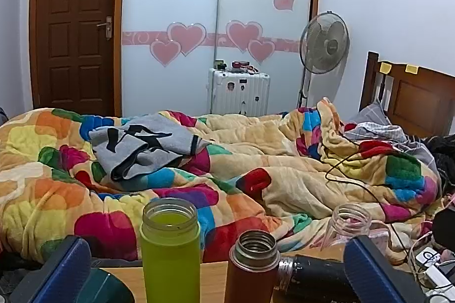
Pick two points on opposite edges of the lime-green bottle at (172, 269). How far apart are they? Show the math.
True size: about 5.9 cm
Endpoints: (142, 270), (200, 269)
Size in pixels = sqrt((200 - 142)^2 + (270 - 269)^2) = 58 px
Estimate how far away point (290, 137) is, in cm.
118.8
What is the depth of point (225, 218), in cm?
67.8
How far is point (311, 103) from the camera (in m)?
2.428
